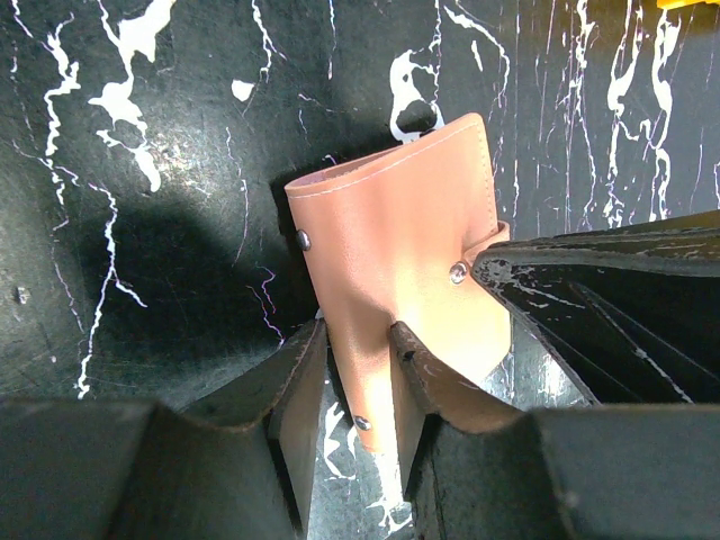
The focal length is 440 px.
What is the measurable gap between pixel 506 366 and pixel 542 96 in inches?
5.01

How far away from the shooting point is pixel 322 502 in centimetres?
17.5

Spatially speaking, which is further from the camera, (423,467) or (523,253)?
(523,253)

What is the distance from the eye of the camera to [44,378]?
0.11 metres

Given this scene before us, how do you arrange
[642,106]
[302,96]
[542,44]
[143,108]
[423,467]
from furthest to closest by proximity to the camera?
[642,106]
[542,44]
[302,96]
[143,108]
[423,467]

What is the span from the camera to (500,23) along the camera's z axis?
0.16 metres

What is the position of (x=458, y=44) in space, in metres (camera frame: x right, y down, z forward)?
(0.034, -0.082, 0.155)

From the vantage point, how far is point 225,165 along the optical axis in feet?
0.40

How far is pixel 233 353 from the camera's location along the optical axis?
0.452ft

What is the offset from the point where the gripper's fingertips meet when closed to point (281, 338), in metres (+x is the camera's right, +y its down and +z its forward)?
(-0.025, 0.002, -0.004)

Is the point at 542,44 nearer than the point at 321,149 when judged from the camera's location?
No

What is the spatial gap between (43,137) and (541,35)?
0.581 ft

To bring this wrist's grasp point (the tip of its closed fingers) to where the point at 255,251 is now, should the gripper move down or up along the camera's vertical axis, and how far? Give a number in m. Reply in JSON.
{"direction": "up", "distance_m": 0.026}

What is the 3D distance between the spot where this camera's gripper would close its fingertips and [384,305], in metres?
0.01

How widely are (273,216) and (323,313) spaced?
35 millimetres

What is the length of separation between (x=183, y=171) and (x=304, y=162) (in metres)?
0.04

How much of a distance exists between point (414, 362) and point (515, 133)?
0.12m

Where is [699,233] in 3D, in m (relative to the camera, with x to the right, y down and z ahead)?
(0.083, -0.010, 0.107)

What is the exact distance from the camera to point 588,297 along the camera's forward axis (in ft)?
0.40

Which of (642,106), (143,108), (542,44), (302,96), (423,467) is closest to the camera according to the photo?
(423,467)

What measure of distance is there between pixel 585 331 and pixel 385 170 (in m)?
0.07

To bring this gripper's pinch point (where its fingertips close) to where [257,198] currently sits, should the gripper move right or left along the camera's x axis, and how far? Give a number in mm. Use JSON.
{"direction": "left", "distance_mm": 29}

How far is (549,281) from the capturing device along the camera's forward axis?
132 millimetres

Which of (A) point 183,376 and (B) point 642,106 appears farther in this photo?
(B) point 642,106

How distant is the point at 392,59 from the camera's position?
14.2 centimetres

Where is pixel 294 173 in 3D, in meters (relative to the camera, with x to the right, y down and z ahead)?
(-0.021, -0.031, 0.134)

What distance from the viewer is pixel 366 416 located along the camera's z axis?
15.7cm
